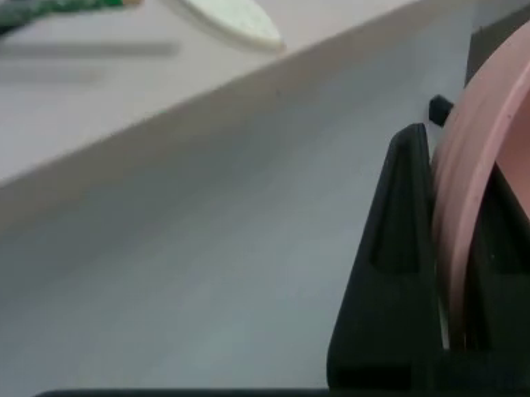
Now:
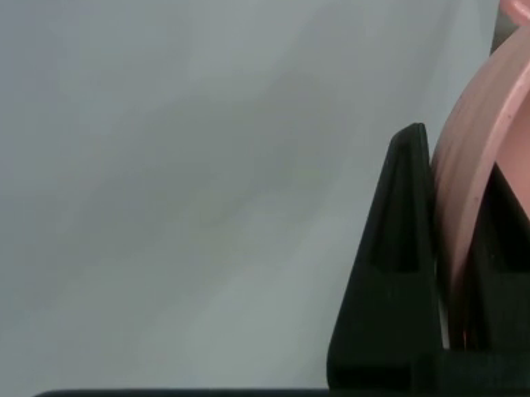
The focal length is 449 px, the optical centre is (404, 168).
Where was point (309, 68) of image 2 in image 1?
[317, 261]
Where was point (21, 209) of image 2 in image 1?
[168, 348]
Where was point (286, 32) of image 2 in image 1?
[307, 247]
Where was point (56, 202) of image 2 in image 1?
[182, 344]
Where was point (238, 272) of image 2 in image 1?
[255, 381]
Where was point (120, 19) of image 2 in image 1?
[235, 260]
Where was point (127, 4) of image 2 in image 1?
[239, 253]
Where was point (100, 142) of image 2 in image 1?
[210, 313]
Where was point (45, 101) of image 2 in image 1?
[196, 299]
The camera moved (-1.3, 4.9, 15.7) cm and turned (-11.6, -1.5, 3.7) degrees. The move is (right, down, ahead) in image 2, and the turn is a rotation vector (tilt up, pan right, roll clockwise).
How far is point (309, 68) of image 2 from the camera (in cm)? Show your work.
Same point in image 1: (317, 261)
Lens distortion: small
Corrected for the turn = (317, 261) rotated by (11.6, 1.5, -3.7) degrees = (334, 174)
Disparity in y = 174 - 68 = 106 px
Pixels from centre = 174 - 168 = 6 px
Depth = (focal length * move down - pixels from centre * move ahead) / disparity = (449 * 4.9 - 6 * 15.7) / 106 = (2200.1 - 94.2) / 106 = 2105.9 / 106 = 19.9 cm
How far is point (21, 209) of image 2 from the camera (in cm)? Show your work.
Same point in image 1: (168, 348)
Lens distortion: small
Corrected for the turn = (168, 348) rotated by (11.6, 1.5, -3.7) degrees = (205, 261)
Disparity in x = 205 - 21 = 184 px
Pixels from centre = 205 - 404 = -199 px
Depth = (focal length * move right - pixels from centre * move ahead) / disparity = (449 * (-1.3) - (-199) * 15.7) / 184 = (-583.7 - (-3124.3)) / 184 = 2540.6 / 184 = 13.8 cm
